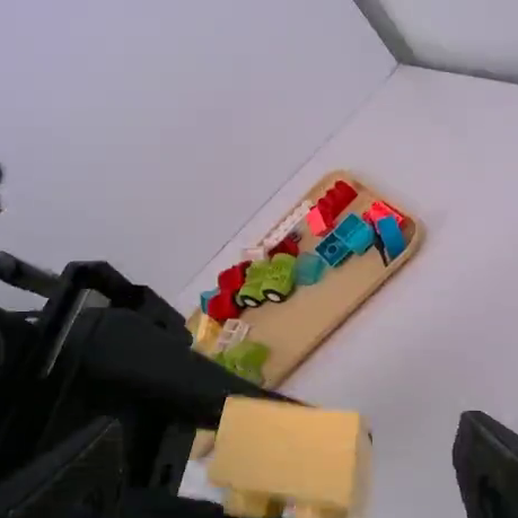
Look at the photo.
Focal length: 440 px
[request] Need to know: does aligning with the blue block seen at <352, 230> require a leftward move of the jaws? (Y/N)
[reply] N
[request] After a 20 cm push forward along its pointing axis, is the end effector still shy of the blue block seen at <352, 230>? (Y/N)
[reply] Y
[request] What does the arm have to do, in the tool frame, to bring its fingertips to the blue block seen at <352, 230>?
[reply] 7.1 cm right, 10.2 cm down and 40.8 cm forward
